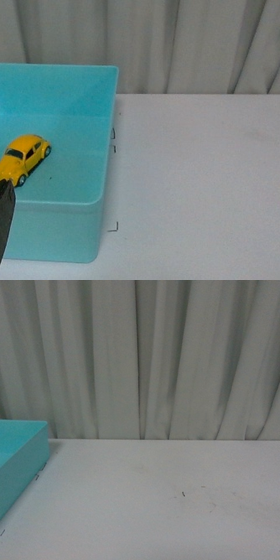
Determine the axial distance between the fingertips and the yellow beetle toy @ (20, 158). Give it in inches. 10.6 in
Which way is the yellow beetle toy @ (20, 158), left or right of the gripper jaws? left
